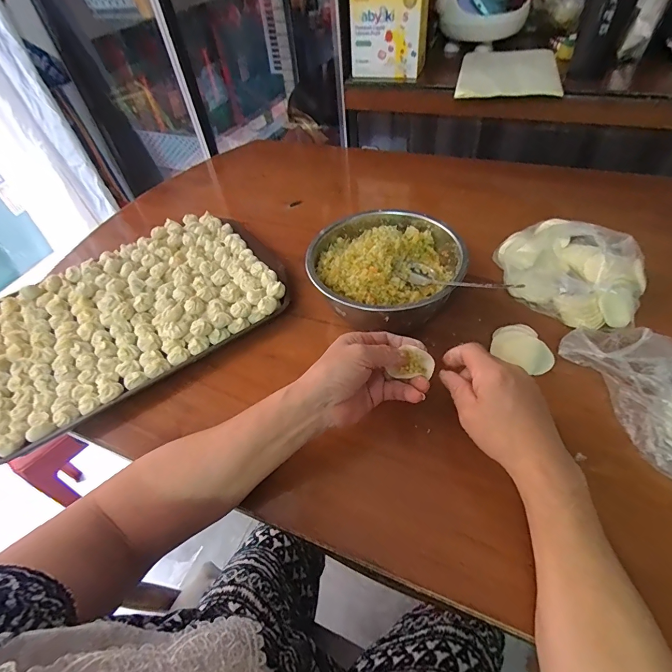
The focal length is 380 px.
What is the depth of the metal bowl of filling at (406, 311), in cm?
48.5
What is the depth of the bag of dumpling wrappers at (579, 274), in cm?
48.5
